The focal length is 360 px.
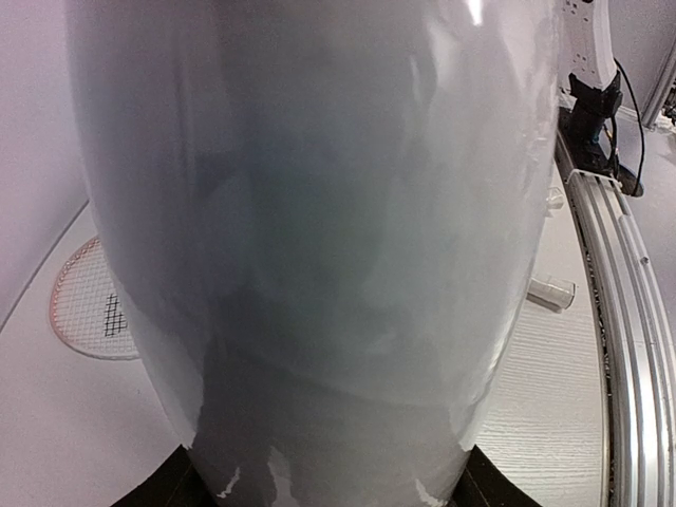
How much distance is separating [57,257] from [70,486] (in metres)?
0.308

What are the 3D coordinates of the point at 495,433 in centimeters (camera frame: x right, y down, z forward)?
(14.7, 16.3, 26.2)

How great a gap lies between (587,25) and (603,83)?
0.114 metres

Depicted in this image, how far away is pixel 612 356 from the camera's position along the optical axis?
0.949 feet

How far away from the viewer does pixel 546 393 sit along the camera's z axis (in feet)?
0.916

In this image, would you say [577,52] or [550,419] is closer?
[550,419]

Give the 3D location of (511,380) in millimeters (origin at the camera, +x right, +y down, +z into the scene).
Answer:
(172, 125, 291)

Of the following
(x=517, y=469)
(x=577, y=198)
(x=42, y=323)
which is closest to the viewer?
(x=517, y=469)

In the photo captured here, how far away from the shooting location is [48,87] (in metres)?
0.368

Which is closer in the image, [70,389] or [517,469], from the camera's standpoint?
[517,469]

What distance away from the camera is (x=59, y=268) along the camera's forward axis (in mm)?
393

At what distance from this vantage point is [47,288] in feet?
1.224

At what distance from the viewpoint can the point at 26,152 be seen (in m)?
0.364

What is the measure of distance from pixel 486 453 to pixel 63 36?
0.717m

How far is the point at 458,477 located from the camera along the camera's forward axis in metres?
0.065

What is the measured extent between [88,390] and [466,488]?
373 millimetres

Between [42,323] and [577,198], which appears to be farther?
[577,198]

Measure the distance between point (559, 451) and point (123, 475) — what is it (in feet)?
1.292

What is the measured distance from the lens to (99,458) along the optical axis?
25.0 centimetres

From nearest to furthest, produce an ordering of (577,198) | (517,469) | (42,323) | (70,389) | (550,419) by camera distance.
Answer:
(517,469), (550,419), (70,389), (42,323), (577,198)

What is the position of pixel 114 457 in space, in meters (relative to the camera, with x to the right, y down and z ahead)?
(-0.197, 0.194, 0.253)

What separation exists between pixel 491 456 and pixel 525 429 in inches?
1.64

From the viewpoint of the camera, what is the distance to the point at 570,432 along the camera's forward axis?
0.251 m
